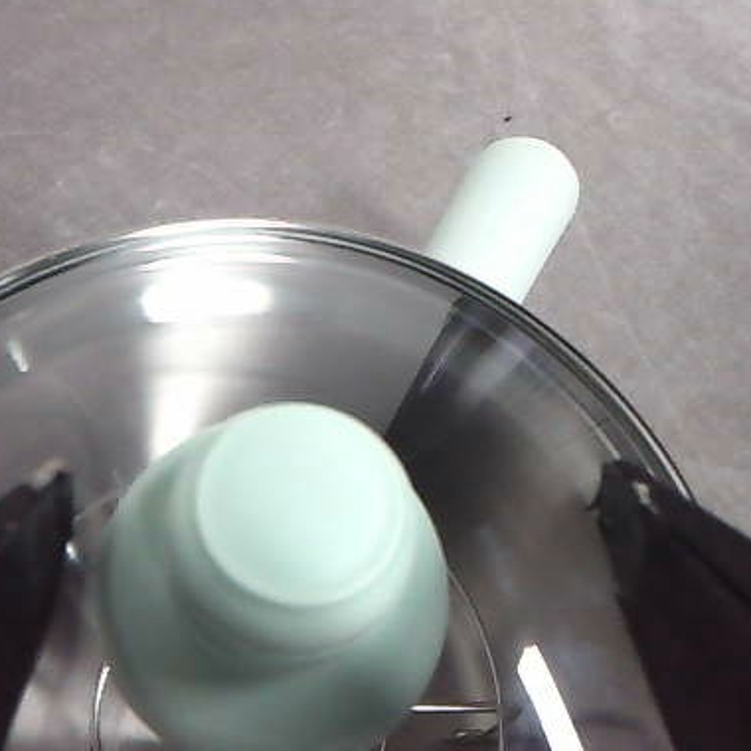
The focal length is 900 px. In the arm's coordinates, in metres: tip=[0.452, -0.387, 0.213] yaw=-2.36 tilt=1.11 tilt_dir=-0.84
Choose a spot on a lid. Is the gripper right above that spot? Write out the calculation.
Lid: pixel (87, 360)
Going straight down, the gripper lands at: (344, 493)
Offset right in the image ≈ -0.046 m
Offset up in the image ≈ 0.043 m
Image right, in the arm's axes = (cos(yaw), sin(yaw)) = (cos(-2.36), sin(-2.36)) = (-0.710, -0.704)
Image up, in the arm's axes = (-sin(yaw), cos(yaw)) = (0.704, -0.710)
Move = offset right × image right + offset up × image up = -0.046 × (-0.710, -0.704) + 0.043 × (0.704, -0.710) = (0.063, 0.002) m
New position = tip + move = (0.452, -0.387) + (0.063, 0.002) = (0.515, -0.385) m
Length of the move = √(0.063² + 0.002²) = 0.063 m
Lined up (within 0.02 m)? 0.063 ≥ 0.02, so no
